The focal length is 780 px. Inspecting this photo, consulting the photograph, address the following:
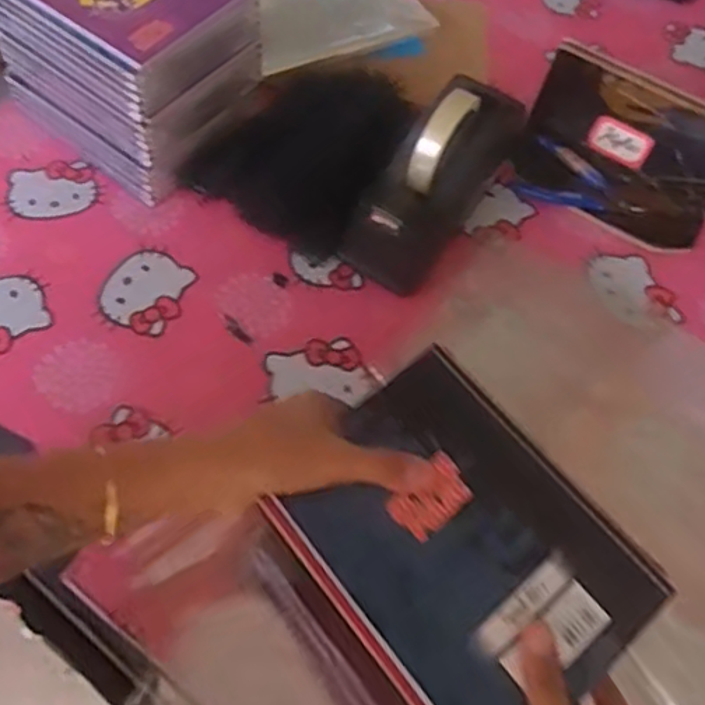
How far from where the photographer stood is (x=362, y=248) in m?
0.712

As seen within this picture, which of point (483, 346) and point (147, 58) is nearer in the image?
point (147, 58)

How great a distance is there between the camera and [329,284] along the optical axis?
2.324 feet

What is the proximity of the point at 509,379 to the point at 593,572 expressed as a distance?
156 millimetres

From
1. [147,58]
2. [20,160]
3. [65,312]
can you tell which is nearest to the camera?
[147,58]

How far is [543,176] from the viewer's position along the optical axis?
781mm

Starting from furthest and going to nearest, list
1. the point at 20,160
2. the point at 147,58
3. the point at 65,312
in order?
the point at 20,160, the point at 65,312, the point at 147,58

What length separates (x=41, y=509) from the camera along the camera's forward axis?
1.409ft

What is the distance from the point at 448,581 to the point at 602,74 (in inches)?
19.20

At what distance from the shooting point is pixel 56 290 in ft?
2.234

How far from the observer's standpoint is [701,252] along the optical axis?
0.765 metres

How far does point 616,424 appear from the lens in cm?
69.5

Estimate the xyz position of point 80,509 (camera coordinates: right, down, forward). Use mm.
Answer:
(-147, 82, 438)

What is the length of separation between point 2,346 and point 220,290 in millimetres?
187

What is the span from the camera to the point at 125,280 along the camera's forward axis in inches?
27.11

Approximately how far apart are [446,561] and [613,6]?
31.03 inches

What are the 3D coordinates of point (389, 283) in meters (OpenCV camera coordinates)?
(0.033, -0.065, 0.708)

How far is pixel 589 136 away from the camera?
775mm

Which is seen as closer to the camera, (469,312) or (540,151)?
(469,312)

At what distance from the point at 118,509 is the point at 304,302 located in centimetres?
28.7

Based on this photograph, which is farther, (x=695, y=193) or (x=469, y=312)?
(x=695, y=193)

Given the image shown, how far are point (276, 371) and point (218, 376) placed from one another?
0.048m

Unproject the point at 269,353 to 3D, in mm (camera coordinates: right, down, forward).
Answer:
(-71, -2, 667)
